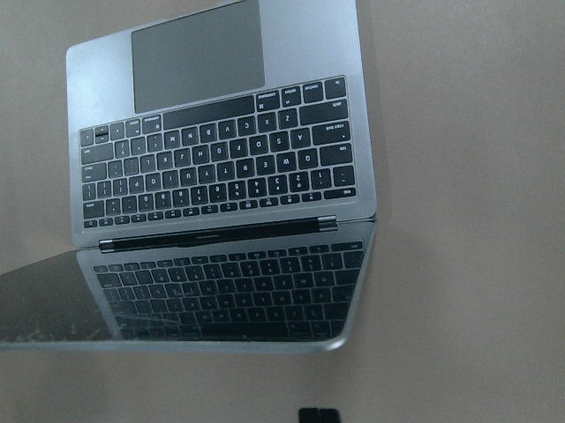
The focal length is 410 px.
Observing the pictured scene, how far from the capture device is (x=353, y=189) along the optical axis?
0.34m

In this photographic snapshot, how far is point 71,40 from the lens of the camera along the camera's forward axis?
0.44 meters

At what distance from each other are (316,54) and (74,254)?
0.968 feet

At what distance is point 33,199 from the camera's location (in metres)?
0.45

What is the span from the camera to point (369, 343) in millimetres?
332

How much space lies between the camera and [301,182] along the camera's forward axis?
1.144 feet

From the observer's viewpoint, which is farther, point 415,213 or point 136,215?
point 136,215

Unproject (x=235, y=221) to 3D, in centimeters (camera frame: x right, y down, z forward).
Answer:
(-4.3, 1.0, 36.5)

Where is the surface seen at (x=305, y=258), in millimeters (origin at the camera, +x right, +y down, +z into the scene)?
(14, 30, 250)

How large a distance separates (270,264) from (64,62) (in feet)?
1.18

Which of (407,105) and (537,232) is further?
(407,105)

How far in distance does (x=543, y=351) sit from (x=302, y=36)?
313 mm

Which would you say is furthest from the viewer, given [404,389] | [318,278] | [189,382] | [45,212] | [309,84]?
[45,212]

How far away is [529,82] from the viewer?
306 millimetres

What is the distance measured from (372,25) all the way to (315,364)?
29.0 centimetres

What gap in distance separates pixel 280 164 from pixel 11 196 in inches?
12.59

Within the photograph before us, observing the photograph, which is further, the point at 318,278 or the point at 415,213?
the point at 415,213

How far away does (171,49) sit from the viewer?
1.301ft

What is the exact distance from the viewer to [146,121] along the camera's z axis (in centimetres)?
39.9

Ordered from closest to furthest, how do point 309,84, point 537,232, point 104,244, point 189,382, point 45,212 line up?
1. point 537,232
2. point 309,84
3. point 189,382
4. point 104,244
5. point 45,212

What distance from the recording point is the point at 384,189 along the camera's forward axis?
334mm

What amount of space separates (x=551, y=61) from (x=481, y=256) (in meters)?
0.15

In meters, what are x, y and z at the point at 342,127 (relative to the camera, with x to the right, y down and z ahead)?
(0.050, -0.069, 0.341)
